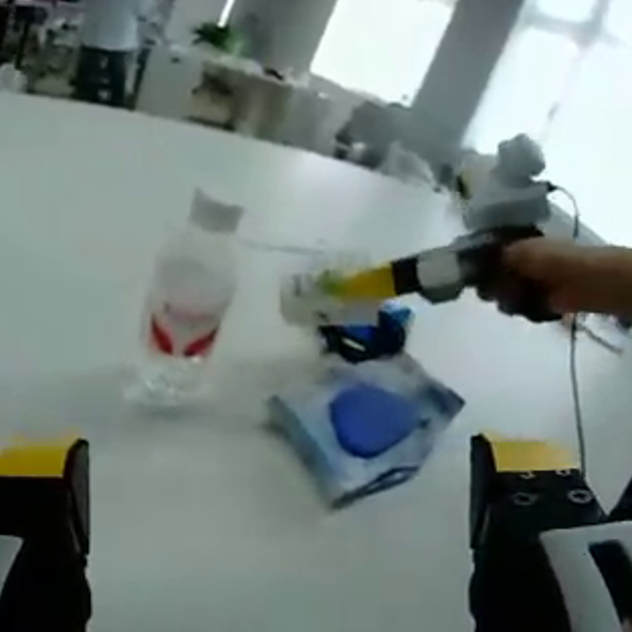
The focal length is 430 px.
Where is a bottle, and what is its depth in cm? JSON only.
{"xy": [192, 283], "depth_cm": 26.4}
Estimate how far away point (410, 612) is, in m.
0.219
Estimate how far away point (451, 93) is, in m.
2.838
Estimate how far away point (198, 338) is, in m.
0.284
